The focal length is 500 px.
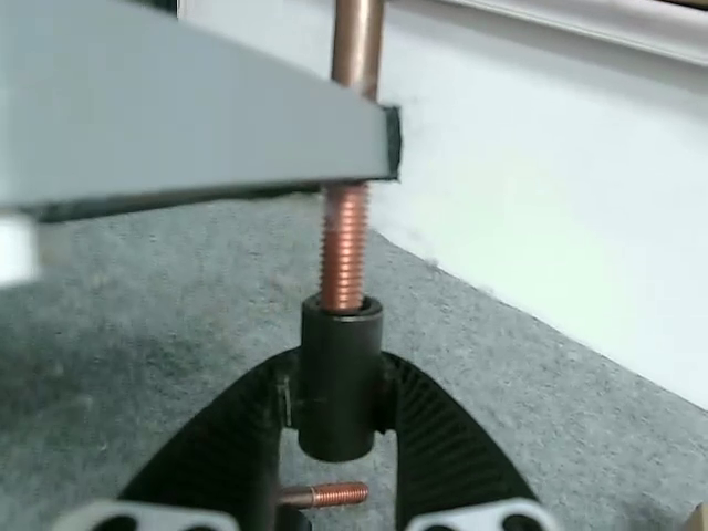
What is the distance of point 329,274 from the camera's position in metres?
0.11

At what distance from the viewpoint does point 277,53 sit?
0.56 metres

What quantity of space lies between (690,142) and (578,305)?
0.513 feet

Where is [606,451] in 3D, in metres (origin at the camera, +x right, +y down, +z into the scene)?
(0.157, 0.122, 0.327)

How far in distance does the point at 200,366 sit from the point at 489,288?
0.29 meters

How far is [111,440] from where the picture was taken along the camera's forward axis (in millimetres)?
243

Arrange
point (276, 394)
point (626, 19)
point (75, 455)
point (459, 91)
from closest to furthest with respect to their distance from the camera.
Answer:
1. point (276, 394)
2. point (75, 455)
3. point (626, 19)
4. point (459, 91)

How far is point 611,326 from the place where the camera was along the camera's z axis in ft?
1.42

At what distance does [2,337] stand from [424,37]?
0.41 meters

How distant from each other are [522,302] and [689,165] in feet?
0.57

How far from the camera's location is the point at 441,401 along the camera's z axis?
105 mm

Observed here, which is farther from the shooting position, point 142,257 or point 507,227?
point 507,227

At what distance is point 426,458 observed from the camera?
0.296 feet

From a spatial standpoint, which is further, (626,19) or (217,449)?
(626,19)

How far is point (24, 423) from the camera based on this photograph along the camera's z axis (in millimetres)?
239

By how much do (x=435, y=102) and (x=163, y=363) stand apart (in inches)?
13.11

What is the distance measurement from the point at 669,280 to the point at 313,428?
0.38 metres

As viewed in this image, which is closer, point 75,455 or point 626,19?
point 75,455

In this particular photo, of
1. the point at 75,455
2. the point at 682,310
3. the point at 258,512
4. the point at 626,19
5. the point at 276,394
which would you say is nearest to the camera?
the point at 258,512

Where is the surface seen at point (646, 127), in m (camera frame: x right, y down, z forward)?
(0.214, -0.106, 0.383)

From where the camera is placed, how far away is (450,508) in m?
0.08

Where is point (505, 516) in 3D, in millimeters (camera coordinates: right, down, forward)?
(21, 37, 75)

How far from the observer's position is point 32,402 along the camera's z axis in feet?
0.82
